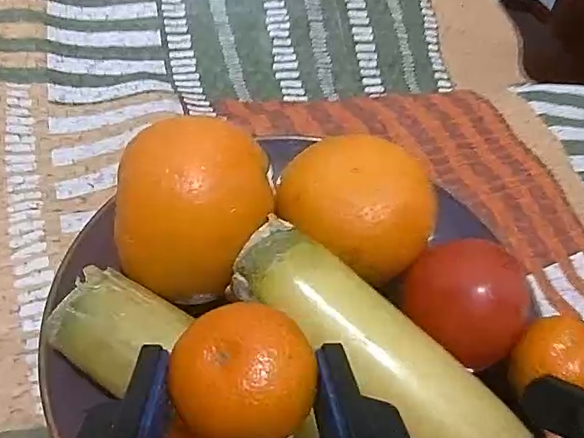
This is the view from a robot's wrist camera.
With two side-by-side cameras at this spot, which would have the bigger pixel offset between views: the red tomato at (465, 301) or the mandarin at (242, 378)?
the mandarin
Moving the center of a region of interest from the mandarin at (242, 378) over to the red tomato at (465, 301), is the horizontal move to the right or left?
right
If this camera image were flipped horizontally once, which side of the mandarin at (242, 378) would the red tomato at (465, 301) be on: left or right?
left
Does the red tomato at (465, 301) miss out on being the more distant of it and the mandarin at (242, 378) from the lens?
no
